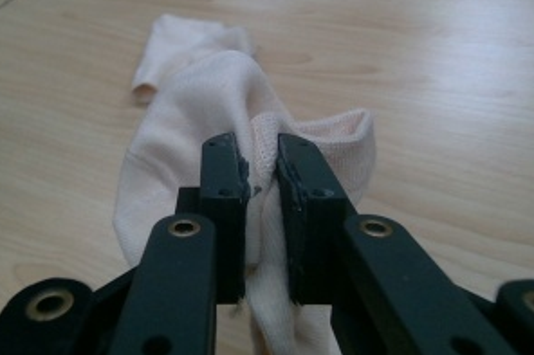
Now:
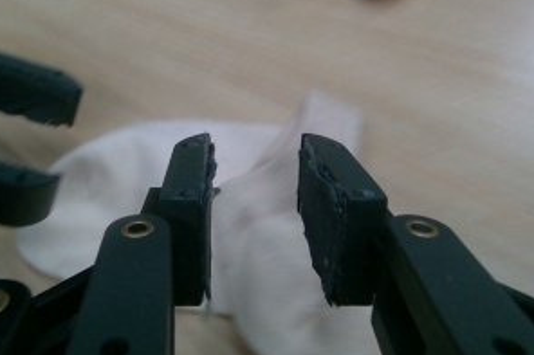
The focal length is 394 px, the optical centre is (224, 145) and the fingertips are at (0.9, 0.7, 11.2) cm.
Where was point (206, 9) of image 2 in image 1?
[76, 128]
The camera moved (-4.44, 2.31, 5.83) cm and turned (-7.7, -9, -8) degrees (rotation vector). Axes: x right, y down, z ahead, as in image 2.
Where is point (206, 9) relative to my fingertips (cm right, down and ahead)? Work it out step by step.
In image 1: (76, 128)
Lens distortion: small
Without the rotation = (76, 128) rotated by (7.7, 9, 8) degrees = (148, 61)
Disparity in x = 148 - 206 = -58 px
Pixels from centre = 148 - 224 = -76 px
Depth = (focal length × move right - pixels from centre × move ahead) / disparity = (394 × (-4.44) - (-76) × 5.83) / (-58) = (-1749.36 - (-443.08)) / (-58) = -1306.28 / (-58) = 22.5 cm
Right of the camera = (x - centre x) × depth / focal length = (206 - 224) × 22.5 / 394 = -1.0 cm
Down from the camera = (y - centre y) × depth / focal length = (9 - 145) × 22.5 / 394 = -7.8 cm
Offset = (right, down, depth) - fingertips = (-1.0, -7.8, 22.5) - (0.9, 0.7, 11.2) = (-1.9, -8.5, 11.3) cm
If I closed now, would that point be between the fingertips? no
